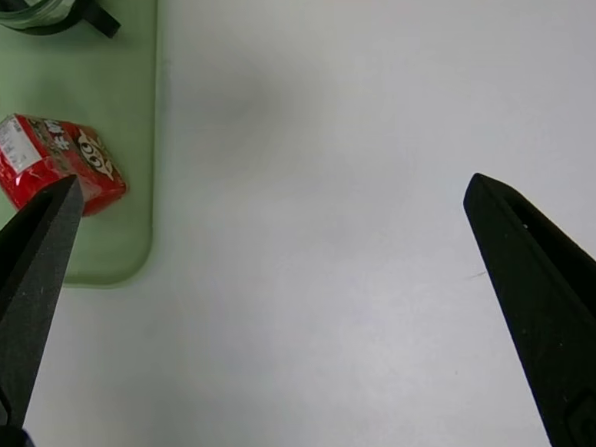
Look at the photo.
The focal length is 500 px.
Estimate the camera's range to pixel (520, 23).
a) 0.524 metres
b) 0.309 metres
b
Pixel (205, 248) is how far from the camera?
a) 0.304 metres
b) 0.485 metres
a
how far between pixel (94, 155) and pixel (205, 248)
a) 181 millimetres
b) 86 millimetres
b
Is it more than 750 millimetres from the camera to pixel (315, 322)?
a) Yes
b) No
b
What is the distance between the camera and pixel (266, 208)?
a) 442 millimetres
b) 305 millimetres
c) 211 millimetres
b
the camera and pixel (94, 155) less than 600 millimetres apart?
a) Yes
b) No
a
